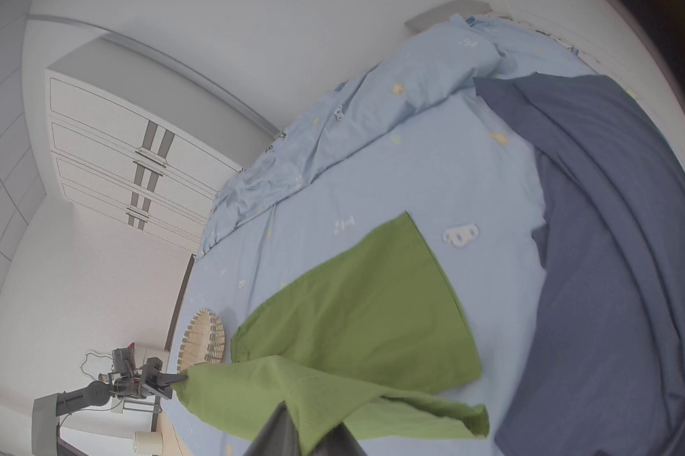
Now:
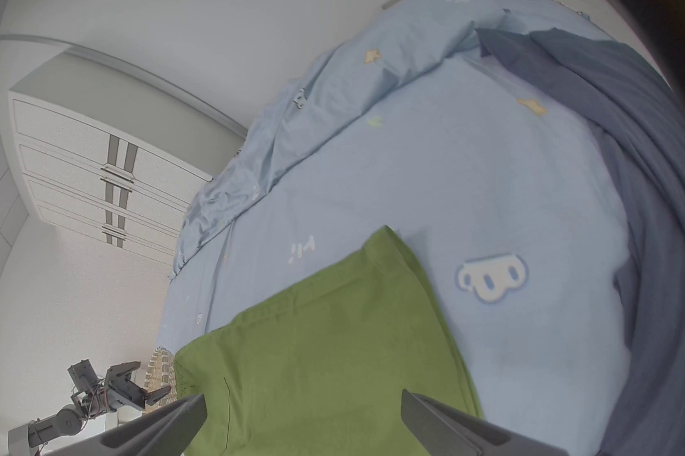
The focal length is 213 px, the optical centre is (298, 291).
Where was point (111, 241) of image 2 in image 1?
[132, 222]
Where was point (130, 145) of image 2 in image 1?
[168, 132]
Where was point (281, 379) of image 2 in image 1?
[334, 301]
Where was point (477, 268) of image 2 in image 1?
[453, 230]
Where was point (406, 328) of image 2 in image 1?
[414, 261]
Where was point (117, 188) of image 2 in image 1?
[148, 171]
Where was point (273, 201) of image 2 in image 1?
[315, 191]
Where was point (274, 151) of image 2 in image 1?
[316, 152]
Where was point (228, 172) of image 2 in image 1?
[265, 164]
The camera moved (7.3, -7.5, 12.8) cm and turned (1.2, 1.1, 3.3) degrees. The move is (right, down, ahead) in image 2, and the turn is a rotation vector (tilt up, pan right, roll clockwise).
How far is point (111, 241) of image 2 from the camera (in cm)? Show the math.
Match in image 1: (132, 222)
Lens distortion: too large to triangulate
Estimated depth ≈ 172.3 cm
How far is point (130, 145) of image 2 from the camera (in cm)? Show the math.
Match in image 1: (168, 132)
Lens distortion: too large to triangulate
Estimated depth ≈ 82.0 cm
